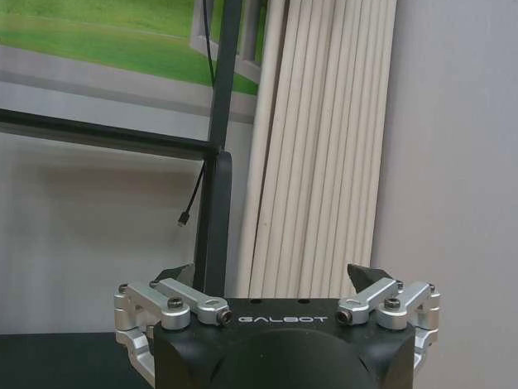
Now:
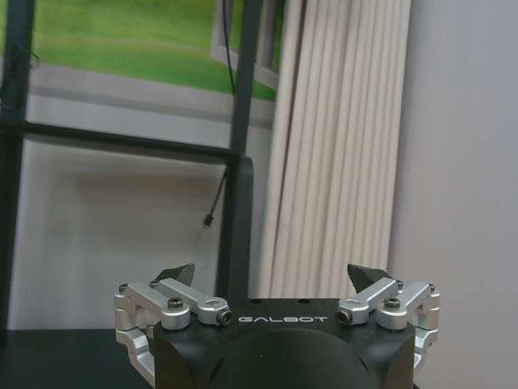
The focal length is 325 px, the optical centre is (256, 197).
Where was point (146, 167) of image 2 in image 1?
[120, 161]
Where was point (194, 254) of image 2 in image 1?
[169, 254]
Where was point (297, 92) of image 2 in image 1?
[280, 85]
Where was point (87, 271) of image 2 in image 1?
[54, 272]
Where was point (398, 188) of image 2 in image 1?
[382, 186]
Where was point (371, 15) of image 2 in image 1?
[357, 8]
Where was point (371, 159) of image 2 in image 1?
[355, 156]
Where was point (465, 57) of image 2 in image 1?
[451, 53]
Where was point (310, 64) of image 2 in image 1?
[294, 57]
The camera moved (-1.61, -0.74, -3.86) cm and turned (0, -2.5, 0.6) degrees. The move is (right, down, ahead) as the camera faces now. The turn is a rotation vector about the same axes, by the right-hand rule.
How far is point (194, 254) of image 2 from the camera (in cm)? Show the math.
In image 1: (169, 254)
Lens distortion: small
With the camera's turn undone = (169, 254) rotated by (0, 2.5, -0.6) degrees = (185, 254)
Parallax in x = 185 − 194 = -9 px, too small to triangulate
Depth by eye ≈ 95.9 cm
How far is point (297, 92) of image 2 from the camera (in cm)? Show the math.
In image 1: (280, 85)
Lens distortion: small
With the camera's turn undone = (280, 85) rotated by (0, 2.5, -0.6) degrees = (293, 84)
Parallax in y = 84 − 92 = -8 px, too small to triangulate
Depth by eye ≈ 85.4 cm
